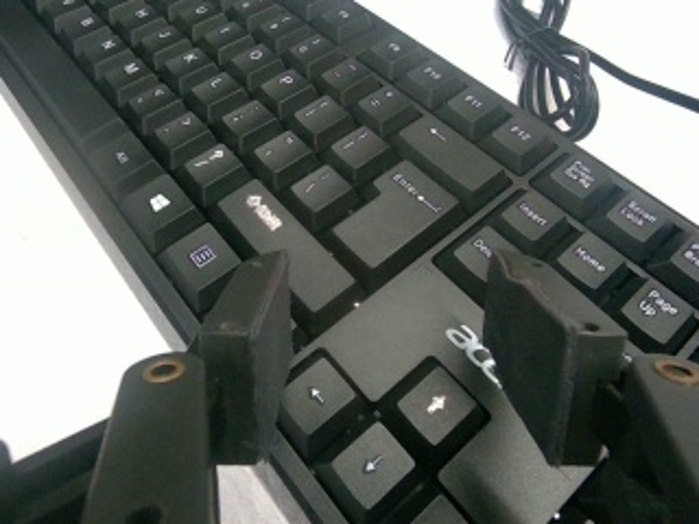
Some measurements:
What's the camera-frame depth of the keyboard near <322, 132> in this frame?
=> Estimated at 14.7 centimetres.
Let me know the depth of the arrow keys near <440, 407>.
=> Estimated at 10.6 centimetres.
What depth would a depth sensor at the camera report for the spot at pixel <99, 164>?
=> About 14.5 centimetres.
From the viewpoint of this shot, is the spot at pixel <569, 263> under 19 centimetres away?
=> yep
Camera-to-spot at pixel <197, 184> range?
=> About 13.9 centimetres.
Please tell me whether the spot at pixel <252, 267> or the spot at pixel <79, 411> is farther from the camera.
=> The spot at pixel <79, 411> is deeper.
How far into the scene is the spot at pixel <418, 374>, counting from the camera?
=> 11.2 centimetres from the camera.
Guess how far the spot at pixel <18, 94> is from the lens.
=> Looks like 16.9 centimetres.
